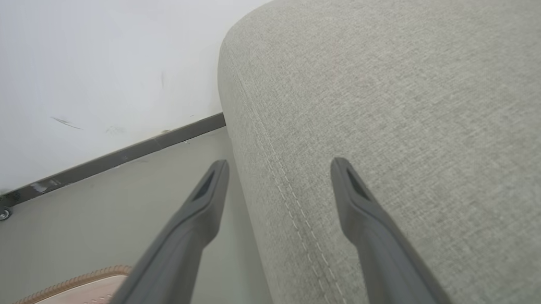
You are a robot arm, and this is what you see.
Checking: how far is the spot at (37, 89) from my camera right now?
It's roughly 554 millimetres from the lens.
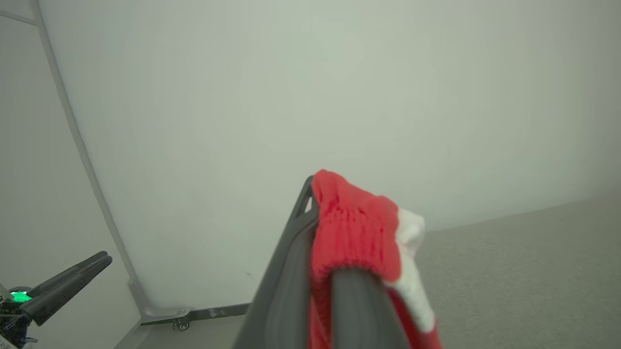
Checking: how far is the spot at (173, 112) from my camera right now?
It's roughly 825 millimetres from the lens.
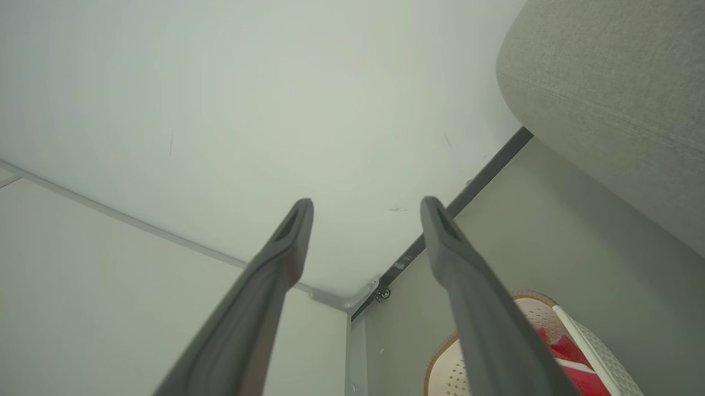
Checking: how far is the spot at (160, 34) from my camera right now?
It's roughly 600 millimetres from the lens.
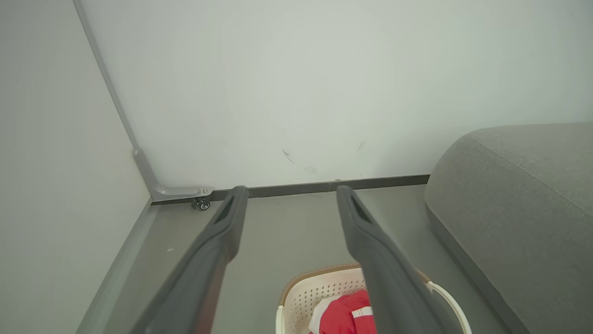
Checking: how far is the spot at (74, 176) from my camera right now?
It's roughly 471 millimetres from the lens.
